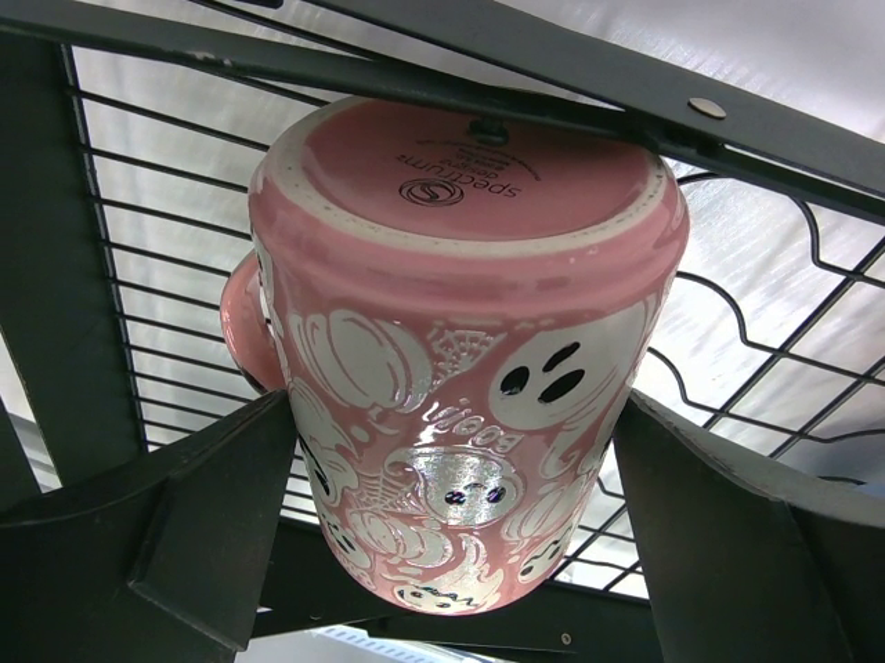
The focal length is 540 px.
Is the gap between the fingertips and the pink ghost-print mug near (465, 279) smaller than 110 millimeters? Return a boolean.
true
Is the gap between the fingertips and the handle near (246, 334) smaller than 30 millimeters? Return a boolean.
false
